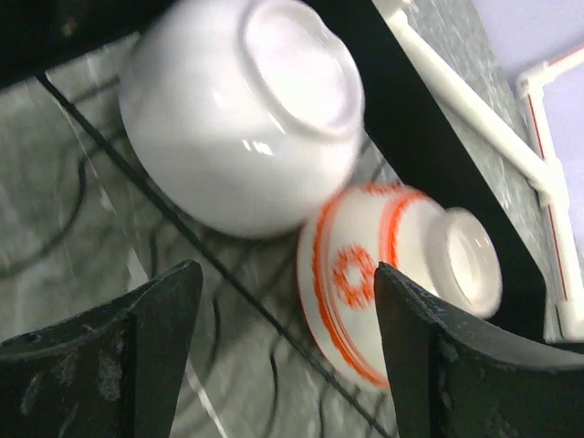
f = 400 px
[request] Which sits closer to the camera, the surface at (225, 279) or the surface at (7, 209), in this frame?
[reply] the surface at (7, 209)
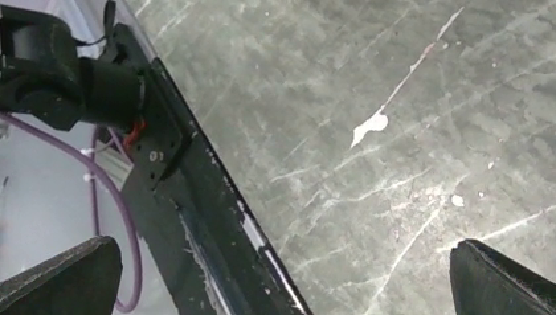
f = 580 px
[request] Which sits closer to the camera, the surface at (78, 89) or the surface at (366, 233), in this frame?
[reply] the surface at (366, 233)
